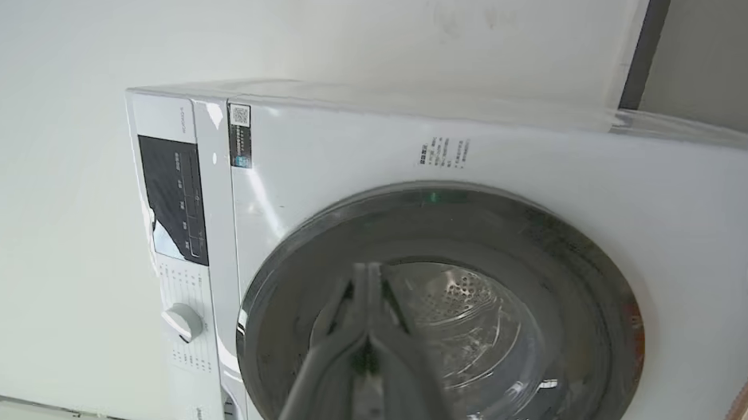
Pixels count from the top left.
- What's the real length of the control panel located at 173,202, longest dimension?
1. 0.632 metres
2. 1.305 metres
3. 0.306 metres
4. 0.148 metres
- 4. 0.148 metres
- depth of the control panel located at 173,202
1. 0.670 metres
2. 0.477 metres
- 2. 0.477 metres
